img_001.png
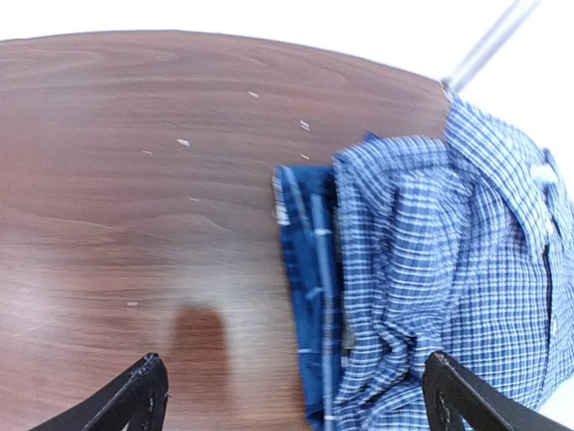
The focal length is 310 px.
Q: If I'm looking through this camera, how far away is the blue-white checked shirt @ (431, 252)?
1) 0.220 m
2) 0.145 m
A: 2) 0.145 m
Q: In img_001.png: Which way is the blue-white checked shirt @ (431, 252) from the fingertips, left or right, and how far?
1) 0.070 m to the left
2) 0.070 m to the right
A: 2) 0.070 m to the right
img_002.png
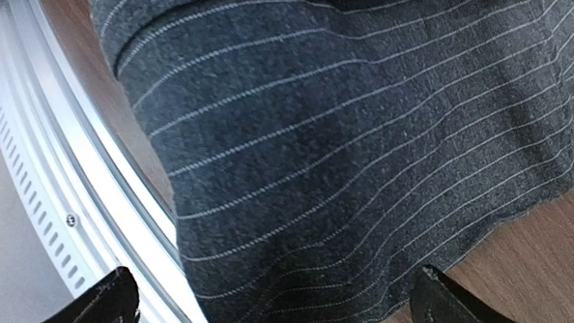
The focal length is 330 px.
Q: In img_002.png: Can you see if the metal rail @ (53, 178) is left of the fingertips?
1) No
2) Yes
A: 2) Yes
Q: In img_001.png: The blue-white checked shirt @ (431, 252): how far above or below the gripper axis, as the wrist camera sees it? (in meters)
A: 0.011 m up
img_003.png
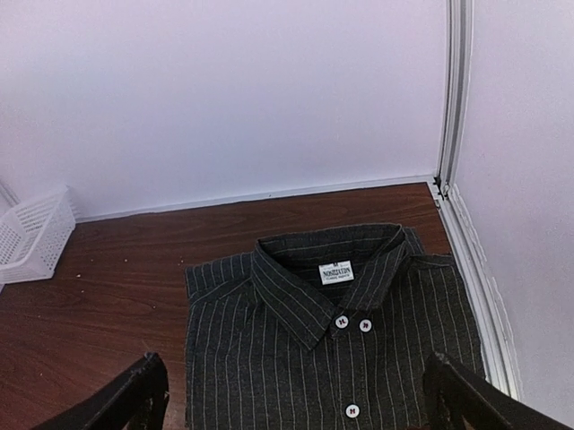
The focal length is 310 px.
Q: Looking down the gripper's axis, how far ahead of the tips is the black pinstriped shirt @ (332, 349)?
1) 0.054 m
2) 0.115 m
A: 2) 0.115 m
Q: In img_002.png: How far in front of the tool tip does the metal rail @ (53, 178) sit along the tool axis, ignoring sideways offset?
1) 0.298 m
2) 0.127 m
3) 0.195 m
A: 2) 0.127 m
